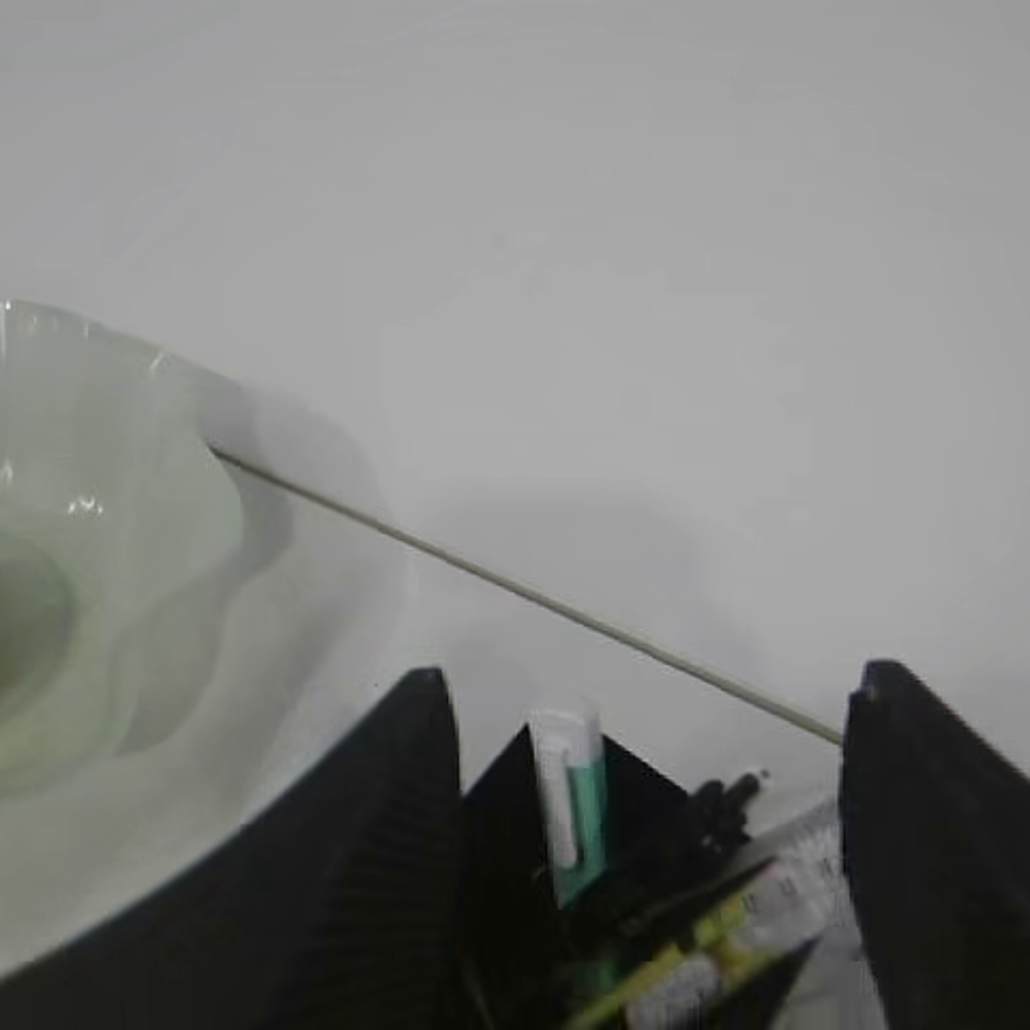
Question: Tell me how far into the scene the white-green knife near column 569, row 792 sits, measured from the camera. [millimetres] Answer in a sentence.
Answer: Relative to the camera, the white-green knife near column 569, row 792 sits at a depth of 224 millimetres.

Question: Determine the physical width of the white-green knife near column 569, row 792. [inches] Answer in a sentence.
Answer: To fit around the white-green knife near column 569, row 792, the fingers should spread 0.5 inches.

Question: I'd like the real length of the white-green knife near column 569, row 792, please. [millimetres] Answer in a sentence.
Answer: Based on the photo, the length of the white-green knife near column 569, row 792 is estimated at 39 millimetres.

